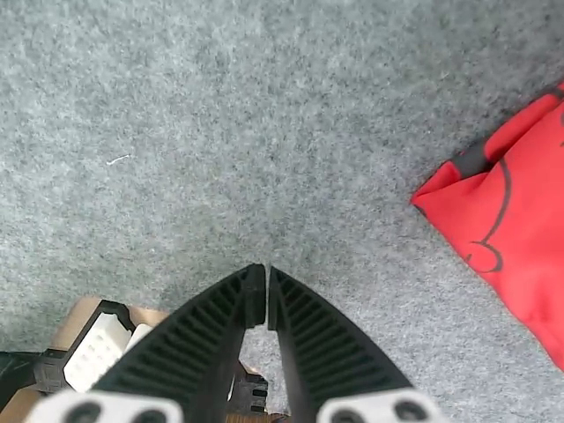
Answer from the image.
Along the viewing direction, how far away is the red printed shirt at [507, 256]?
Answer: Around 0.187 meters.
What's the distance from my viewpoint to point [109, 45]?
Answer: Around 0.179 meters.
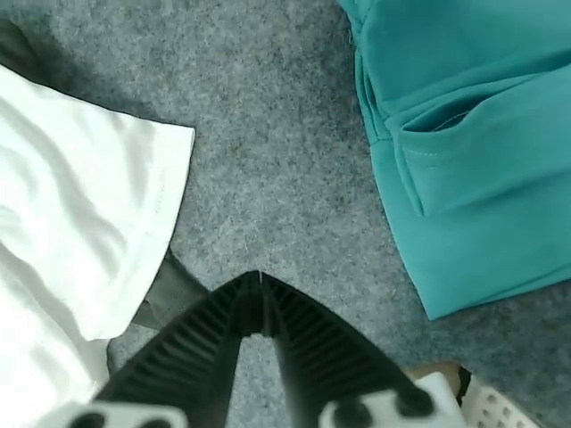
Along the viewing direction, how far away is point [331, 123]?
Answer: Around 0.218 meters.
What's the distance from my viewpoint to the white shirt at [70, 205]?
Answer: Around 0.213 meters.
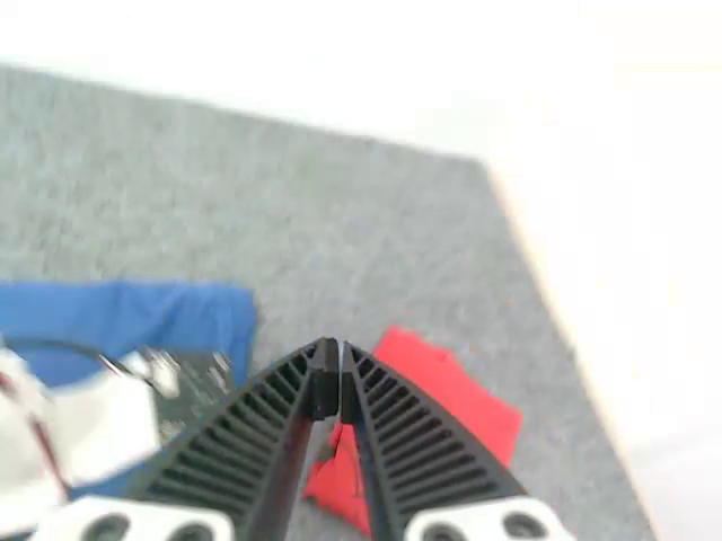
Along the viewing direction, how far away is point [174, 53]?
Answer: Around 0.475 meters.
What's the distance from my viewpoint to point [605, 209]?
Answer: Around 0.529 meters.
